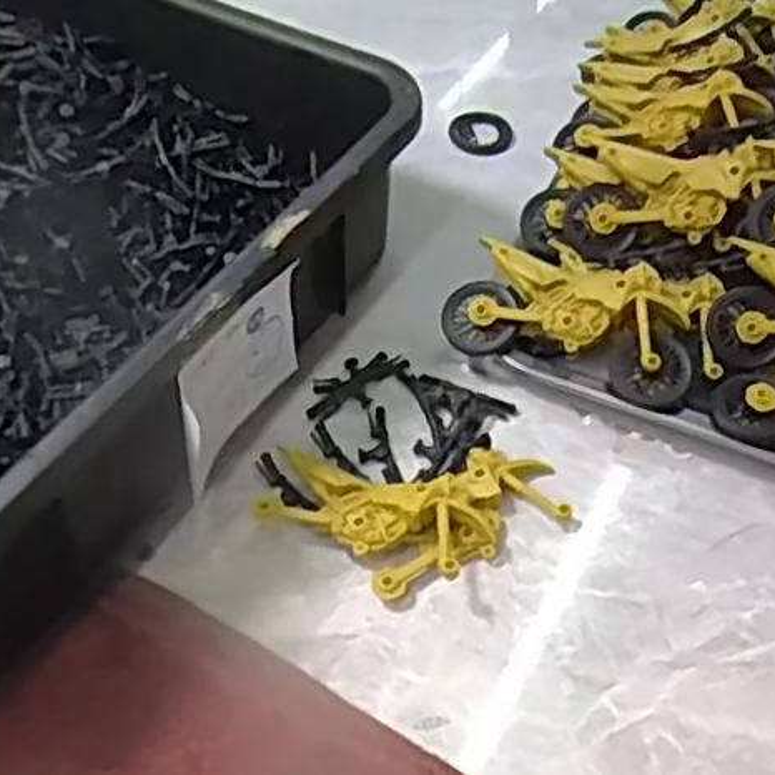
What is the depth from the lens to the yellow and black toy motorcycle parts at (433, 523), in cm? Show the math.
Opposite edges: (256, 516), (572, 516)
Physical size parallel to the image plane ≈ 13.6 cm
Apparent size = 572 − 256 = 316 px
Focal length ≈ 1050 px
Depth = focal length × physical size ÷ apparent size = 1050 × 13.6 ÷ 316 = 45.2 cm
